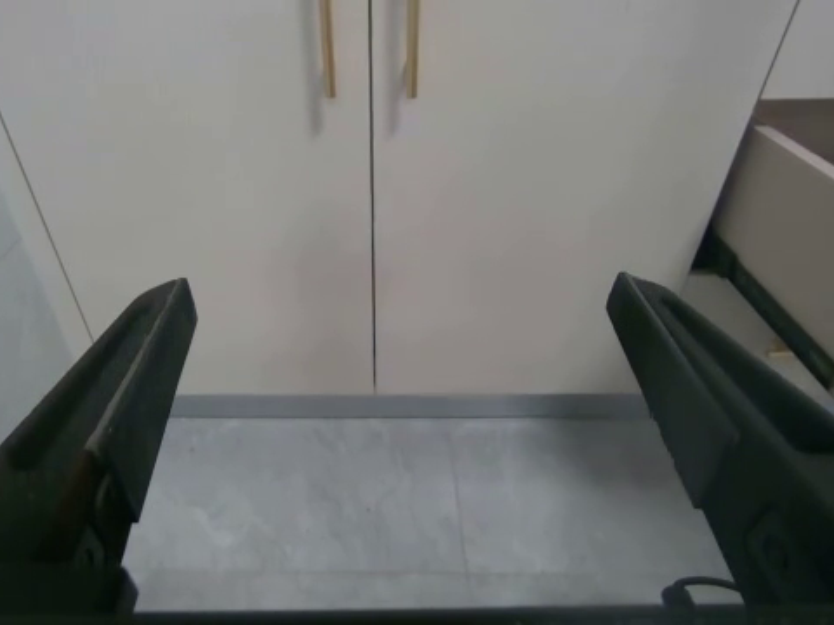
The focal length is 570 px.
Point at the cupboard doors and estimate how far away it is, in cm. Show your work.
Location: (365, 174)
Endpoints: (35, 197), (370, 197)
Size in the image = 370 - 35 = 335 px
Actual size ≈ 39.8 cm
Depth = focal length · actual size / size in the image = 570 · 39.8 / 335 = 67.7 cm
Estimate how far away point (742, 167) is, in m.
0.624
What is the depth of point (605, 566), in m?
0.763
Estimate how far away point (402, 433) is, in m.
0.956
